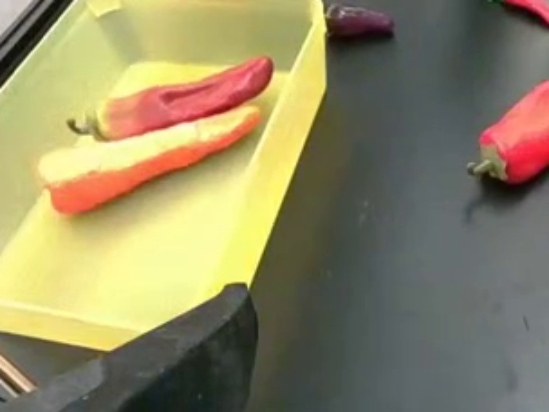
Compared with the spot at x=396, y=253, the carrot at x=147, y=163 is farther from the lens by 6 cm.
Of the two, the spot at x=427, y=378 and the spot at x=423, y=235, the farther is the spot at x=423, y=235.
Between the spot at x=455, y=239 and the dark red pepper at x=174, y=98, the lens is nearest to the spot at x=455, y=239.
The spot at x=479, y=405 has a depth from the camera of 28 cm.
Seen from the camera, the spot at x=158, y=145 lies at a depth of 40 cm.
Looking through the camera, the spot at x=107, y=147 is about 41 cm away.
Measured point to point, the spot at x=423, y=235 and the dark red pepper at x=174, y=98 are 20 cm apart.
